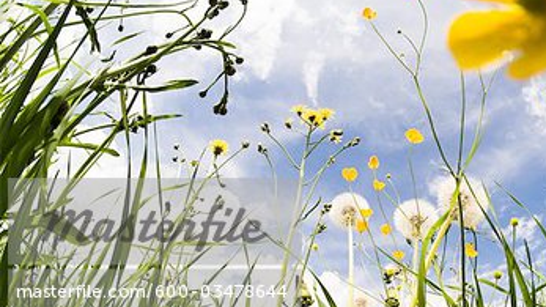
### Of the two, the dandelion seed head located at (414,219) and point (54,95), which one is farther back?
dandelion seed head located at (414,219)

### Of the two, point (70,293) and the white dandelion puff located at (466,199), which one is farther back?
white dandelion puff located at (466,199)

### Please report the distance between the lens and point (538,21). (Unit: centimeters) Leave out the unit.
40.4

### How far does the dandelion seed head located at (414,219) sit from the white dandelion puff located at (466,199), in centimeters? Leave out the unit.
5.0

